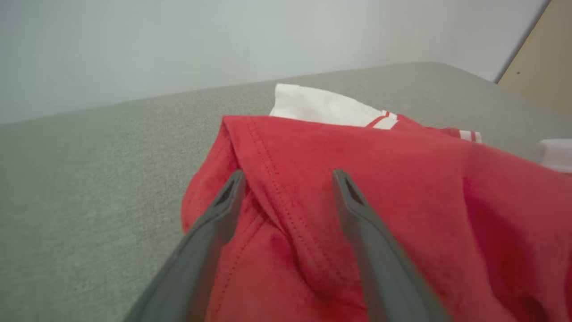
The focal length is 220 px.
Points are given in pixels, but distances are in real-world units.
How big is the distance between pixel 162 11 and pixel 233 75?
0.166 meters

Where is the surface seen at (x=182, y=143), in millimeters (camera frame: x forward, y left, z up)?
(205, 97, 26)

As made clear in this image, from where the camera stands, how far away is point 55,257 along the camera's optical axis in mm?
121

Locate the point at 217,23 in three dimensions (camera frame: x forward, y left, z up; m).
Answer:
(0.405, 0.129, 0.282)

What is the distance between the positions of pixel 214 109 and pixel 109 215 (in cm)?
16.0

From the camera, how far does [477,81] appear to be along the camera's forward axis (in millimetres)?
423

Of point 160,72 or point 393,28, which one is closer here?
point 160,72

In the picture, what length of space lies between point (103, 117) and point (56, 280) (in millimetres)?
182

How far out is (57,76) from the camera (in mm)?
349

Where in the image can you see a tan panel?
(540,76)

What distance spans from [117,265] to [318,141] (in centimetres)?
14.0

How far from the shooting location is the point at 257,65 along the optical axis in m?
0.488

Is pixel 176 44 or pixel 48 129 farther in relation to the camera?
pixel 176 44

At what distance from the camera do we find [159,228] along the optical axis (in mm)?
141

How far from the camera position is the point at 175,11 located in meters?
0.368

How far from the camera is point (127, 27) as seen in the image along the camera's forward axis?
0.352 metres

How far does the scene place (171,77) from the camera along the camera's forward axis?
430mm

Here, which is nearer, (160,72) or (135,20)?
(135,20)
